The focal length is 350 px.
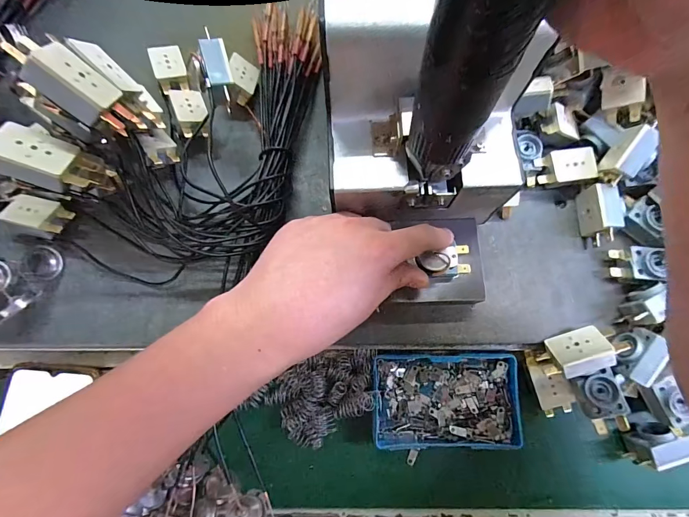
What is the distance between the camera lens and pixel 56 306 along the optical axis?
286 millimetres

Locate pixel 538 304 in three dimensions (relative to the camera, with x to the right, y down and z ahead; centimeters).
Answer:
(16.0, 3.8, 28.7)

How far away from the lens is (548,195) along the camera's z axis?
1.009ft

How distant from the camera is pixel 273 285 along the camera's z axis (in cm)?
19.0

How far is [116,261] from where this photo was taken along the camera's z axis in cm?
30.1

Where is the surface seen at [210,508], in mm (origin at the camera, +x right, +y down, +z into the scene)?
(-90, 169, 236)

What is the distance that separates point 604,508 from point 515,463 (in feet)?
0.23

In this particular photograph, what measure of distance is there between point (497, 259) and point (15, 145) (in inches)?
13.50

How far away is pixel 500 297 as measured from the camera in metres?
0.29

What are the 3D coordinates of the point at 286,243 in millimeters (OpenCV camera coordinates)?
(-35, -9, 211)

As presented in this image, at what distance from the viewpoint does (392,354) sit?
29.1 cm

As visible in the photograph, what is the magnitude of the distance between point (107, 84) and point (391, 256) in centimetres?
20.3

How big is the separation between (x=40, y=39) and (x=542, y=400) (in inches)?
23.46

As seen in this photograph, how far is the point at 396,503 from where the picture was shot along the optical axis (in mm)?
287

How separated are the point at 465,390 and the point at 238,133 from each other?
310 mm

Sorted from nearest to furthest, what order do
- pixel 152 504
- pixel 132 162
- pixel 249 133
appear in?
pixel 152 504 → pixel 132 162 → pixel 249 133

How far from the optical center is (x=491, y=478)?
294mm

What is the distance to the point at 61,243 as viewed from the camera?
0.30 metres

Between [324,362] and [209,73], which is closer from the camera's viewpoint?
[209,73]

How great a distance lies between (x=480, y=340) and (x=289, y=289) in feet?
0.58

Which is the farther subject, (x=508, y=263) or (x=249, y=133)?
(x=249, y=133)

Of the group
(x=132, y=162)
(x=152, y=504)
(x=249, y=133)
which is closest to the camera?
(x=152, y=504)

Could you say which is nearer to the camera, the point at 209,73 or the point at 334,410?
the point at 209,73
